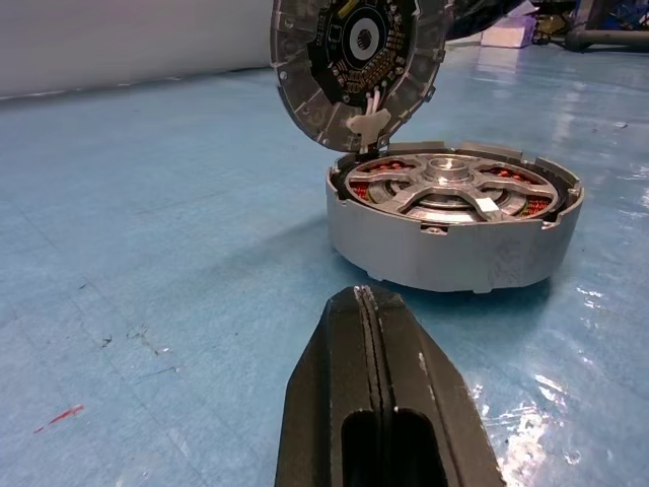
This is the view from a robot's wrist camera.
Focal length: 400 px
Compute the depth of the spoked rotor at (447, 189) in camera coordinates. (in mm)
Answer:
145
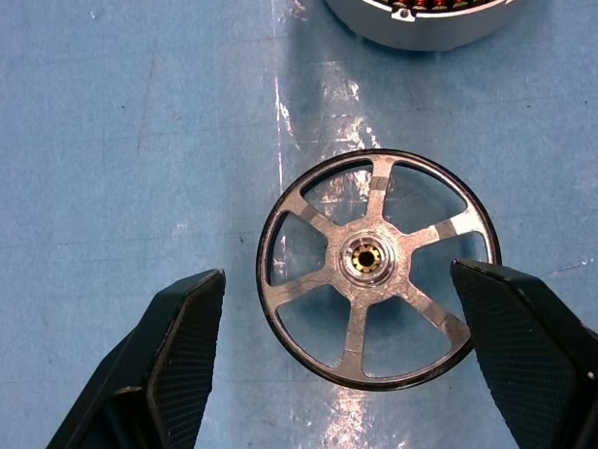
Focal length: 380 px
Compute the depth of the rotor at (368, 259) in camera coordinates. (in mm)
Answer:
129
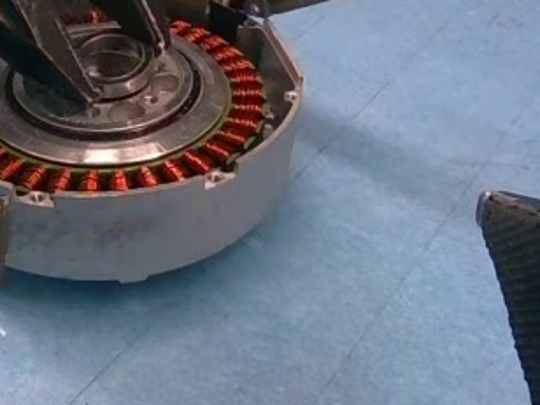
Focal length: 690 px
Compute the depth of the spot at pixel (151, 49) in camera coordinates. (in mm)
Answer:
171
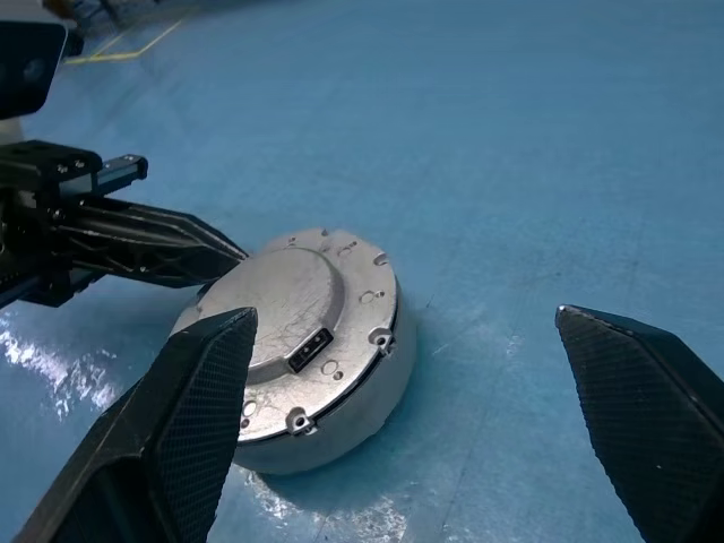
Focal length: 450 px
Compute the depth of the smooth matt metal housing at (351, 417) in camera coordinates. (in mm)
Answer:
140
